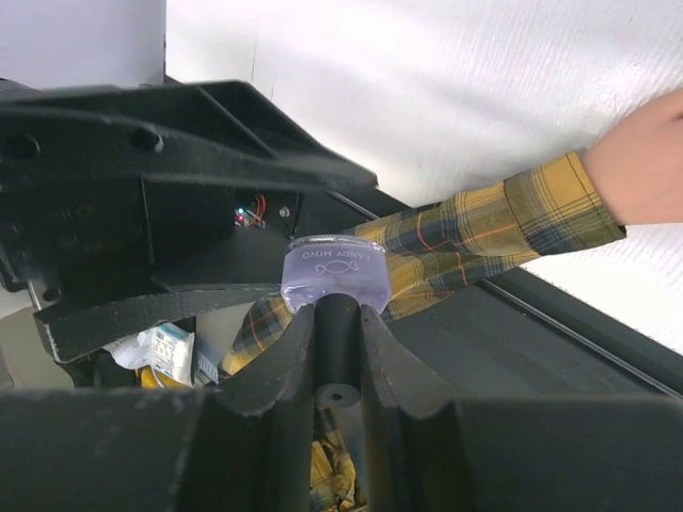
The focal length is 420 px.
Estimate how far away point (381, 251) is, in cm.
17.1
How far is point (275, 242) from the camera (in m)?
0.203
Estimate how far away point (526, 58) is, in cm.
32.3
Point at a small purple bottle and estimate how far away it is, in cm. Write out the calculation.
Position in the image: (323, 264)
Edge pixels: (283, 273), (387, 273)
Span in the image = 387 - 283 = 104 px
Real span ~ 4.0 cm
Distance from the camera = focal length * real span / span in the image = 420 * 4.0 / 104 = 16.2 cm
